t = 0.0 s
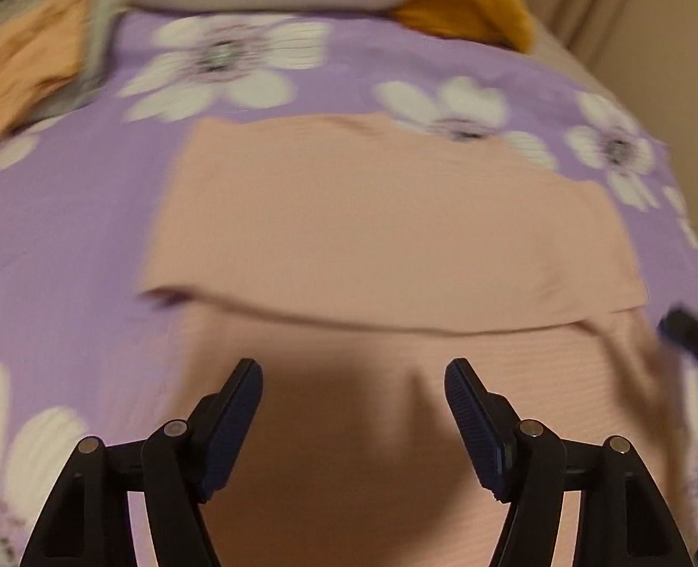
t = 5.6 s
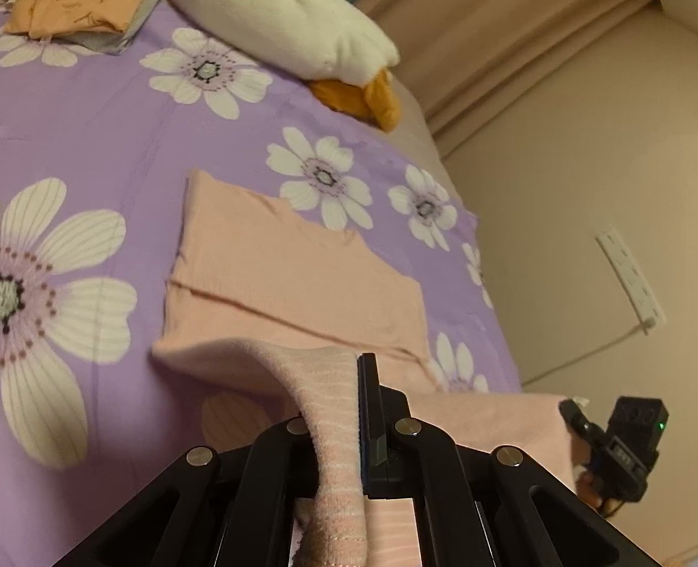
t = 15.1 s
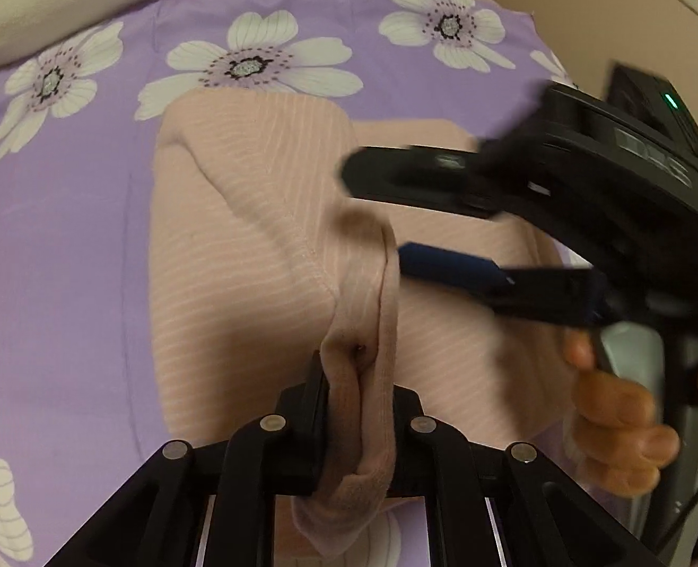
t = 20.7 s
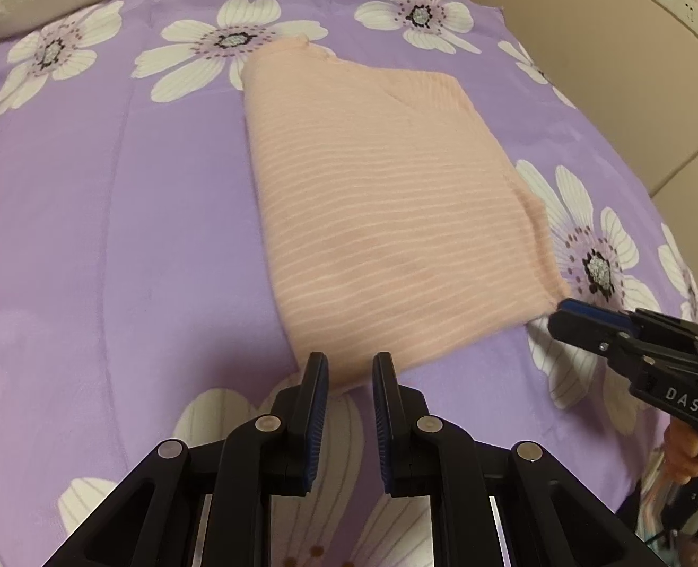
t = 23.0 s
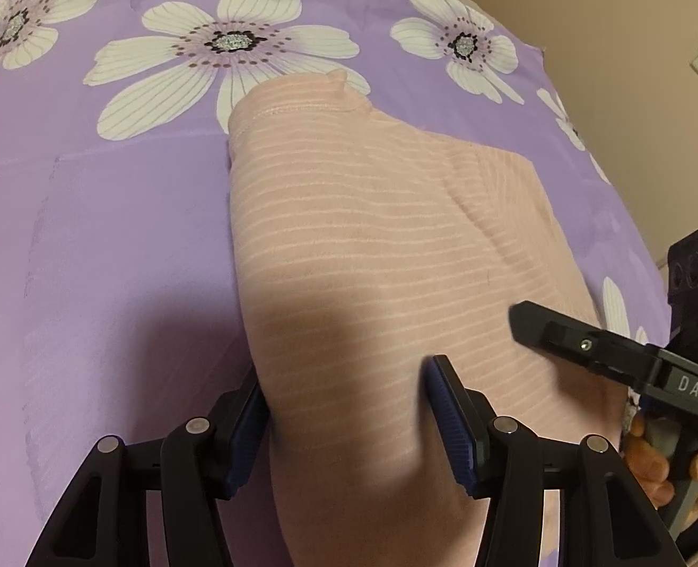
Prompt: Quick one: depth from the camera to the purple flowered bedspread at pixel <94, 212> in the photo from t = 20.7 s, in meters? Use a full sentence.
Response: From the lens, the purple flowered bedspread at pixel <94, 212> in the photo from t = 20.7 s is about 0.161m away.

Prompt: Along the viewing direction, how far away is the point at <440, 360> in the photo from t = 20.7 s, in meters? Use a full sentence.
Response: From the lens, the point at <440, 360> in the photo from t = 20.7 s is about 0.167m away.

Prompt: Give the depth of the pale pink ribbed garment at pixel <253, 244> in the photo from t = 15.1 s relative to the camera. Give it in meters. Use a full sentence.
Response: The camera is separated from the pale pink ribbed garment at pixel <253, 244> in the photo from t = 15.1 s by 0.132m.

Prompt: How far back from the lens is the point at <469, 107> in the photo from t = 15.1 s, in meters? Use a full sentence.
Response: The estimated depth of the point at <469, 107> in the photo from t = 15.1 s from the camera is 0.298m.

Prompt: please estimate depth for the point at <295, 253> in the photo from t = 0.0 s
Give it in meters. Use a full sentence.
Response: The distance from the camera to the point at <295, 253> in the photo from t = 0.0 s comes out to 0.189m.

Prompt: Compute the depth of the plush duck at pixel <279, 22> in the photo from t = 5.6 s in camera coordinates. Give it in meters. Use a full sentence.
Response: The distance between the lens and the plush duck at pixel <279, 22> in the photo from t = 5.6 s is 0.432m.

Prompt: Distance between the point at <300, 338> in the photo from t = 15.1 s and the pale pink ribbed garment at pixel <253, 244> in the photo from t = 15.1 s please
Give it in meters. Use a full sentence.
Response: The Euclidean distance from the point at <300, 338> in the photo from t = 15.1 s to the pale pink ribbed garment at pixel <253, 244> in the photo from t = 15.1 s measures 0.044m.

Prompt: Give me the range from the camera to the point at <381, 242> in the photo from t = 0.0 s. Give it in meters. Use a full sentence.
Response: Relative to the camera, the point at <381, 242> in the photo from t = 0.0 s sits at a depth of 0.208m.

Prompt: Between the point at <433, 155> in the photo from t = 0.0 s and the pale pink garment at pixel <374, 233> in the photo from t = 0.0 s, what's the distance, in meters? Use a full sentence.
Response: The pale pink garment at pixel <374, 233> in the photo from t = 0.0 s lies at a distance from the point at <433, 155> in the photo from t = 0.0 s of about 0.117m.

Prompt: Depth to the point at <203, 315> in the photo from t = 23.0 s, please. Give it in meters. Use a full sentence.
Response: The range from the camera to the point at <203, 315> in the photo from t = 23.0 s is 0.117m.

